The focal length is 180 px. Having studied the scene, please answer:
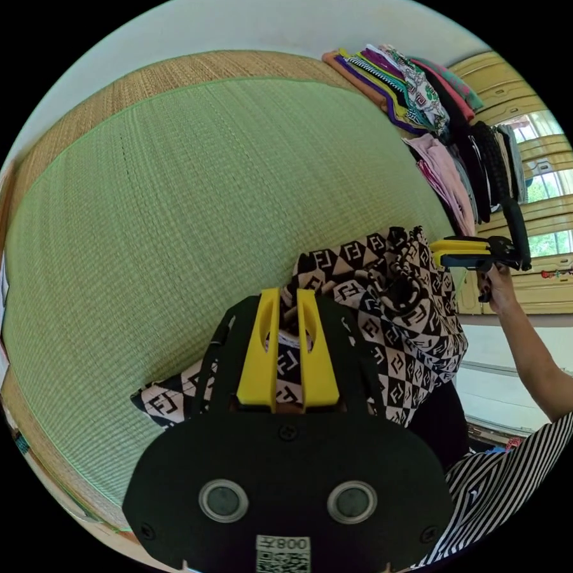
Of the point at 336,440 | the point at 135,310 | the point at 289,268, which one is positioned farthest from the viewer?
the point at 289,268

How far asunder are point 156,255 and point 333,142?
30.3 centimetres

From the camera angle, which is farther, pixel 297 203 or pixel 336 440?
pixel 297 203

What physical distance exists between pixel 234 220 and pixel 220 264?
0.153ft

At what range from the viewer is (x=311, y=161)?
0.686 feet

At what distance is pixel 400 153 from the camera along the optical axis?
1.102 feet

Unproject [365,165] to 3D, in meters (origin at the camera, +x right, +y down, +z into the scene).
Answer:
(0.137, -0.217, 0.258)

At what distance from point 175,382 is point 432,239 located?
493 mm

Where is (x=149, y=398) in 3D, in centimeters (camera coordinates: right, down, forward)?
(-12.8, 10.1, 11.6)

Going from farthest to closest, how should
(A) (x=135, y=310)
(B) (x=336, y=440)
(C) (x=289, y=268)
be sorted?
(C) (x=289, y=268) > (A) (x=135, y=310) > (B) (x=336, y=440)

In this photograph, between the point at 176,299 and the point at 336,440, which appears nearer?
the point at 336,440

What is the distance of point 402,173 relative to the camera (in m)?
0.312

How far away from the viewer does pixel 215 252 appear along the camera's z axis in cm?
15.5

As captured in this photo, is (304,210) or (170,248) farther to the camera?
(304,210)

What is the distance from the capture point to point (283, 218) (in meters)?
0.183

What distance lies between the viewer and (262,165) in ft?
0.602

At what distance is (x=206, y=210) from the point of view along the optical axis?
15.5 cm

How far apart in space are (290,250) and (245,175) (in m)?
0.099

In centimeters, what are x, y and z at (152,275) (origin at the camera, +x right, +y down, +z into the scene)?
(-11.7, -1.2, 13.2)

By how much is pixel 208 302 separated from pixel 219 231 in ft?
0.219

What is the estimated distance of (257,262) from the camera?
16.8cm

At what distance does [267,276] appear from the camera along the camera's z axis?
0.170m

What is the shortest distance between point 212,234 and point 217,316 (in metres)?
0.075
